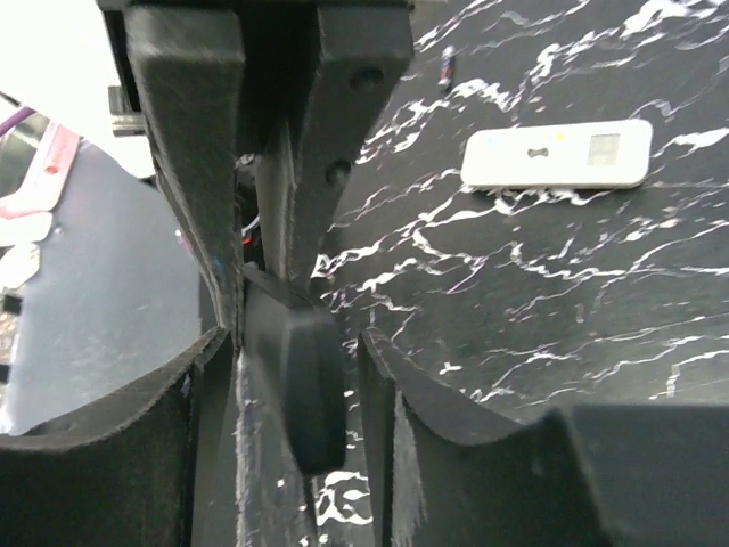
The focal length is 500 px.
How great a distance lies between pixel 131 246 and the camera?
0.639 metres

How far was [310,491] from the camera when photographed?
0.410 meters

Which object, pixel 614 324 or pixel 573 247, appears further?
pixel 573 247

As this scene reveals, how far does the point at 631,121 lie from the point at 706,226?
9.1 cm

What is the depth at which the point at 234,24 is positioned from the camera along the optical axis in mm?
97

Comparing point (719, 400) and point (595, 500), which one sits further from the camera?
point (719, 400)

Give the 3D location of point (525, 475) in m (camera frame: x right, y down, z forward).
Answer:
(0.011, 0.014, 0.036)

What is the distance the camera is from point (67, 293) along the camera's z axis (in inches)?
26.52

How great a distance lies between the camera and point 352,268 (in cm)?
46.9

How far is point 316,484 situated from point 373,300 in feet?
0.541

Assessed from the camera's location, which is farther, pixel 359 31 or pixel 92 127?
pixel 92 127

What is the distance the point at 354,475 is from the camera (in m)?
0.399

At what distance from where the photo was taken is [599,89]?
0.423 meters

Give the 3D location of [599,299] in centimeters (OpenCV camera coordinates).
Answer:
(16.6, 1.8, 36.8)

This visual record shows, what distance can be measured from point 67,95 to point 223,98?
32.4 centimetres

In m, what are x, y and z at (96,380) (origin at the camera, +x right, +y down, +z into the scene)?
(-0.334, 0.132, 0.582)

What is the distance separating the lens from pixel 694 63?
397 mm

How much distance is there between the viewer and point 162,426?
73 millimetres

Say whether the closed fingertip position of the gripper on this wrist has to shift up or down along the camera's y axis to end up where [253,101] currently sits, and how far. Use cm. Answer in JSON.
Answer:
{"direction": "up", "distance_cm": 6.9}

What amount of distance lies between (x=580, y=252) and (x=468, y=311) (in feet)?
0.304

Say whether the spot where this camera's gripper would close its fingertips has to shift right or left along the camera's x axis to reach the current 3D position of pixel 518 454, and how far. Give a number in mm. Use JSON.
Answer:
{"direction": "right", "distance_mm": 33}

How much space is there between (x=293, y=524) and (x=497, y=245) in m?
0.287

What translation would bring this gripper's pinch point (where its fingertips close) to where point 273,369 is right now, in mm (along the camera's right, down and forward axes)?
(2, 2, -39)

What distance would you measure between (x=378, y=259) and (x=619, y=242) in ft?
0.628

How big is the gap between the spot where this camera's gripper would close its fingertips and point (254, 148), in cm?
6.8

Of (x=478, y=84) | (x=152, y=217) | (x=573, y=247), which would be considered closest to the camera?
(x=573, y=247)

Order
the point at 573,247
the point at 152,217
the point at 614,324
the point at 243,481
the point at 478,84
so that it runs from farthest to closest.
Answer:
the point at 152,217 → the point at 478,84 → the point at 243,481 → the point at 573,247 → the point at 614,324
